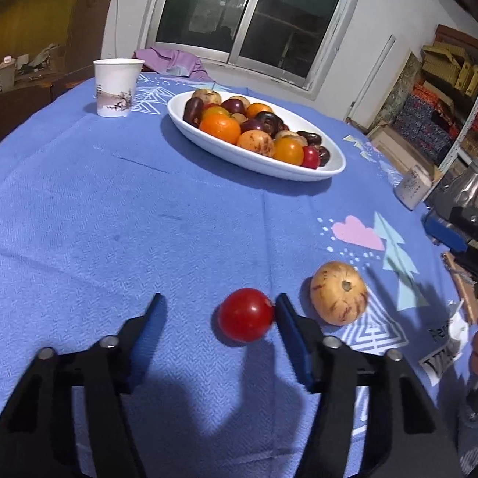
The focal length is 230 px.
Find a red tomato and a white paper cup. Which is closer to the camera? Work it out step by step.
Red tomato: at (246, 314), depth ≈ 10.5 cm
White paper cup: at (115, 87), depth ≈ 22.2 cm
Comparison: 10.5 < 22.2
Closer: red tomato
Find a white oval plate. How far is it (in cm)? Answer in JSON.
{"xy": [260, 161], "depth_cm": 19.5}
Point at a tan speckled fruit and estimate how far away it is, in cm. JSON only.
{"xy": [338, 293], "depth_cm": 12.9}
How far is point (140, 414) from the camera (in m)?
0.08
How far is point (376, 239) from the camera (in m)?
0.23
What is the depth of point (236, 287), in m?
0.15
